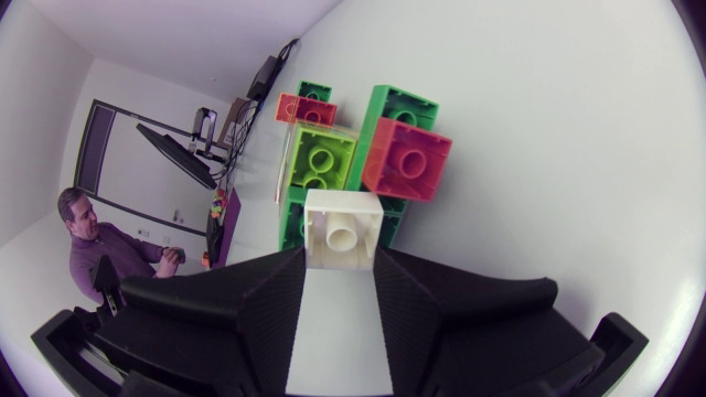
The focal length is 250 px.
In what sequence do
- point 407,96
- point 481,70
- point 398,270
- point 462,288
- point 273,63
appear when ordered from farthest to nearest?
point 273,63
point 481,70
point 407,96
point 398,270
point 462,288

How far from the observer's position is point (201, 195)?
2.43 m

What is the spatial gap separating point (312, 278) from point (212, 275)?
17.4 centimetres

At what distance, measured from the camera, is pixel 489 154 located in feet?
0.39

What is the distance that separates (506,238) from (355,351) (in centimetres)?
12.6

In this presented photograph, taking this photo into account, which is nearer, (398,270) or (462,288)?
(462,288)

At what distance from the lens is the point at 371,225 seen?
0.328ft

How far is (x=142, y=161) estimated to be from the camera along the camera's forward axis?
2.04 metres

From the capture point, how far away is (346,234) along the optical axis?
10.2 centimetres

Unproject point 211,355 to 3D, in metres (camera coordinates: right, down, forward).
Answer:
(-0.026, 0.033, 0.036)

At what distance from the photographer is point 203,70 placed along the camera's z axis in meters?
1.37

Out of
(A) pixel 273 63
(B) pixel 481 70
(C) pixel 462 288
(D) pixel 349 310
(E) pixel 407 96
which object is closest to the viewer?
(C) pixel 462 288

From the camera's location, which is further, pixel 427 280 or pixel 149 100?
pixel 149 100

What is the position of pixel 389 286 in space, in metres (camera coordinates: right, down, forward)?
(0.016, 0.035, 0.082)

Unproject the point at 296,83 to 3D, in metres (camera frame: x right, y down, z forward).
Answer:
(-0.105, -0.227, 0.515)

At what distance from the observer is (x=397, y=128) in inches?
3.67

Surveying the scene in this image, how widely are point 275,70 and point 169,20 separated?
2.065 ft

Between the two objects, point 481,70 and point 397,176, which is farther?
point 481,70

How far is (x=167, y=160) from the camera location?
2.19m

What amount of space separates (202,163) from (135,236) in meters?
2.31

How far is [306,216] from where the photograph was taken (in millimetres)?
98

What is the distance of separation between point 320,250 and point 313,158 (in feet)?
0.16

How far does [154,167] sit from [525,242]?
115.53 inches
